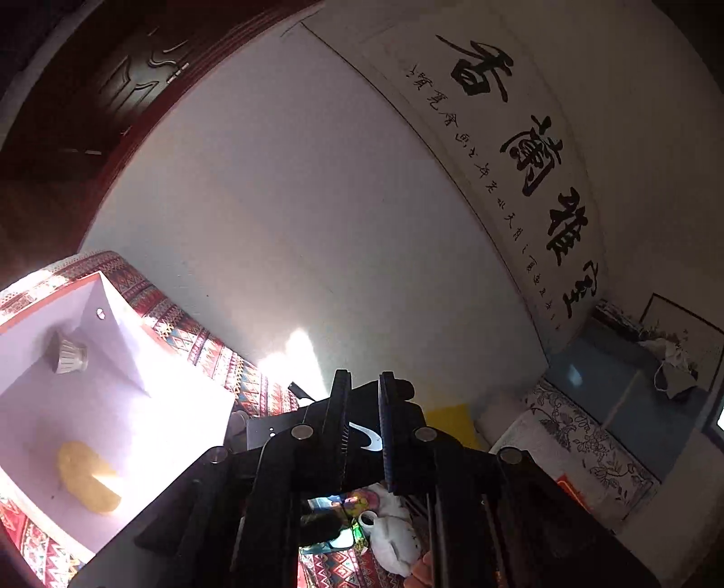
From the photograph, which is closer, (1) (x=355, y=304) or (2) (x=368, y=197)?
(2) (x=368, y=197)

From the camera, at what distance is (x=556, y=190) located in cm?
87.3

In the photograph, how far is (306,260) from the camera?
75.3 centimetres

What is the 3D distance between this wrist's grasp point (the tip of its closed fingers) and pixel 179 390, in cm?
37.6

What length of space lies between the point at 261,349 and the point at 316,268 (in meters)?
0.303

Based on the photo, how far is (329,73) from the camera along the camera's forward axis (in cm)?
56.6

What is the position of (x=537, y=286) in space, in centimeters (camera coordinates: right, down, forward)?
(75.2, -8.2, 103.0)

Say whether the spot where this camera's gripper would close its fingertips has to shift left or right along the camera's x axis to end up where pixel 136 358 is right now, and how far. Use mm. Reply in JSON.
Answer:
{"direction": "left", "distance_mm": 356}

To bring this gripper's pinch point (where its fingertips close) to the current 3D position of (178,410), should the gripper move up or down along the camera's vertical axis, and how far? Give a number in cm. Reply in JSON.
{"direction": "down", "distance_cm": 13.9}

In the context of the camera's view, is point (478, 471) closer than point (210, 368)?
Yes

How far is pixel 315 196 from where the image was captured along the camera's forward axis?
0.696m

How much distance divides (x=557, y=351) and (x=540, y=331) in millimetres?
277

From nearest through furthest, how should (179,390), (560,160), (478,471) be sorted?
(478,471) < (179,390) < (560,160)

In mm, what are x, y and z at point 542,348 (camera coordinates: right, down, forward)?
(919, 220, 1197)

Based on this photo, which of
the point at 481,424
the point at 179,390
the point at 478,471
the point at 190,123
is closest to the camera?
the point at 478,471

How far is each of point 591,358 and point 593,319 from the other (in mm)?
257

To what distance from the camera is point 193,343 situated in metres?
0.584

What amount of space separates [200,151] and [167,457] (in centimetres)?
70.0

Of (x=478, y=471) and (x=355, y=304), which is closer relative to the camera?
(x=478, y=471)

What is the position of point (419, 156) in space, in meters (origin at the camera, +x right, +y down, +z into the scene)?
(0.167, -0.433, 0.719)

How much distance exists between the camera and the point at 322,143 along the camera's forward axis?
2.120ft

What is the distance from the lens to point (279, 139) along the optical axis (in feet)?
2.010

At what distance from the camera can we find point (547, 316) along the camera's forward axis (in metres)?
1.121

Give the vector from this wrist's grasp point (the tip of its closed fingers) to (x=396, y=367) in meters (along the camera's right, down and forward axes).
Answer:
(0.121, 0.186, 0.839)

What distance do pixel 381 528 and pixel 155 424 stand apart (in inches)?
19.07

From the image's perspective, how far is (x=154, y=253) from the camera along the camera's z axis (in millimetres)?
620

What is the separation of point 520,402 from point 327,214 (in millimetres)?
1089
